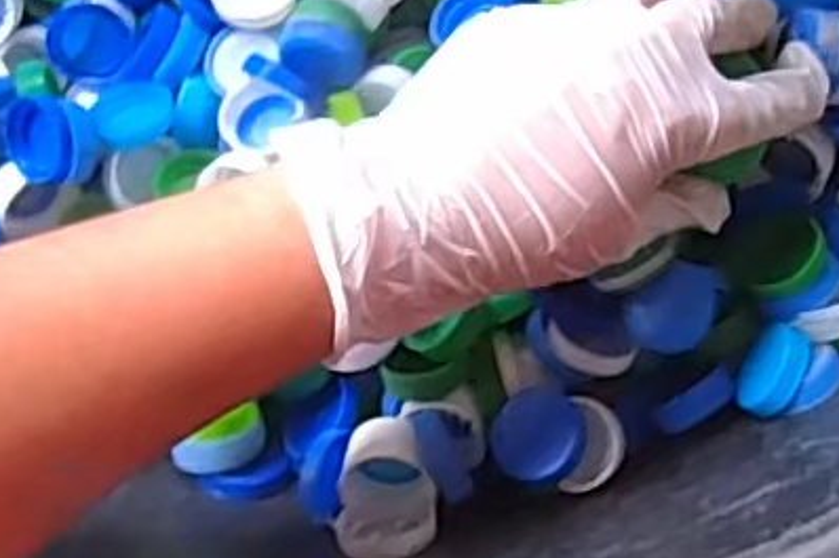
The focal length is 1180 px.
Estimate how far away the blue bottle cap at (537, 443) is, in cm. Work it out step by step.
Endpoints: (537, 387), (537, 488)
Physical size: about 3.3 cm
Size in the image = 488 - 387 = 101 px
Distance = focal length * physical size / size in the image = 1180 * 3.3 / 101 = 38.6 cm
